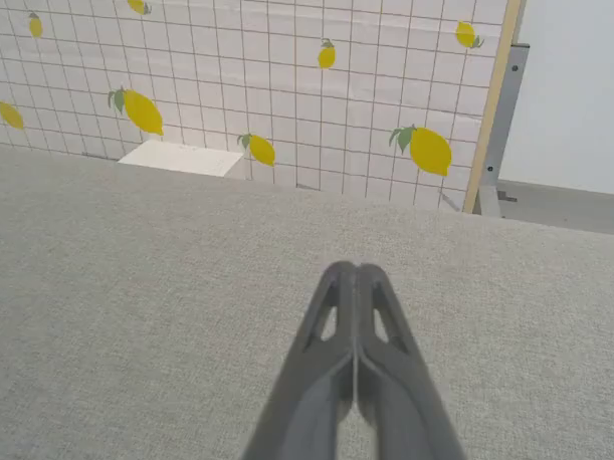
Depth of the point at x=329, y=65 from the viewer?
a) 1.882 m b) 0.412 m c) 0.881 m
c
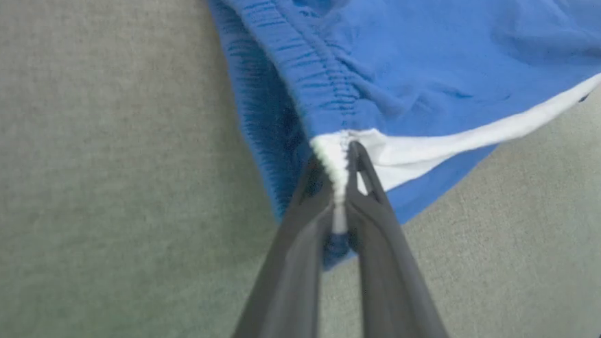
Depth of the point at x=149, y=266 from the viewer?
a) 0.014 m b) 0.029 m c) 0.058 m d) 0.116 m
d
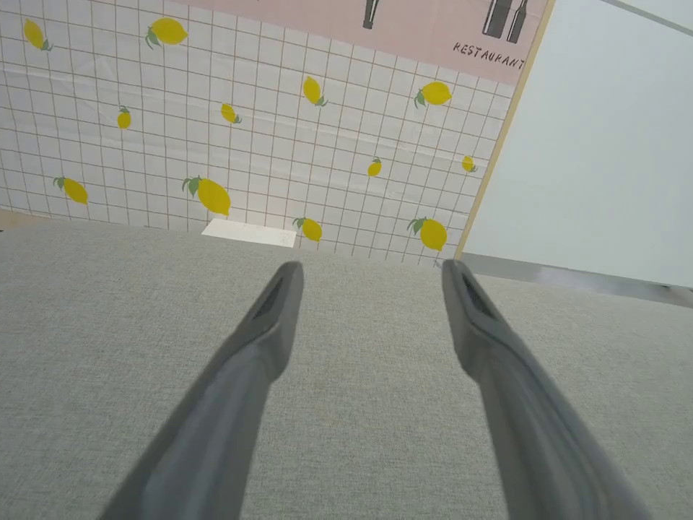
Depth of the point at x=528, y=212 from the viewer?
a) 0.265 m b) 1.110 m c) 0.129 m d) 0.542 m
b
